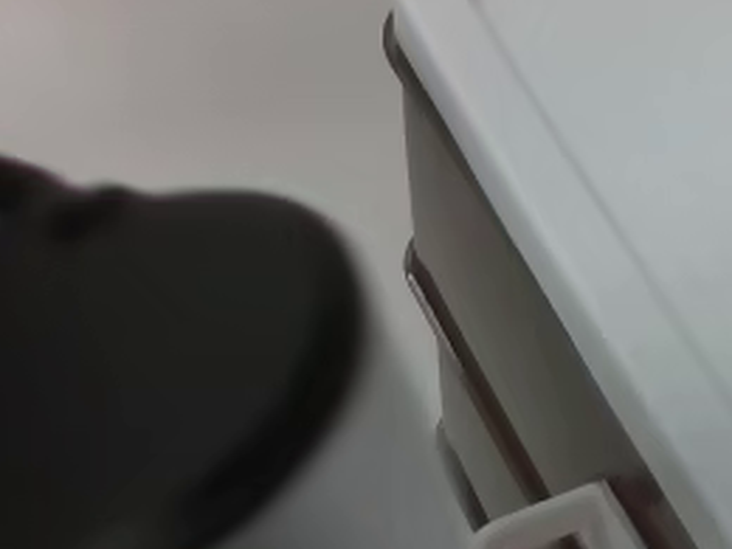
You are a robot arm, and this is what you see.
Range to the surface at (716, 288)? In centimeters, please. 30.7
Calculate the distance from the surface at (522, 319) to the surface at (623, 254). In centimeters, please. 4.5
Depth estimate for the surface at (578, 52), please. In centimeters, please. 34.5
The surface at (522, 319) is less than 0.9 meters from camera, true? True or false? True
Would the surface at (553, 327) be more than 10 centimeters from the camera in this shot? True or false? True
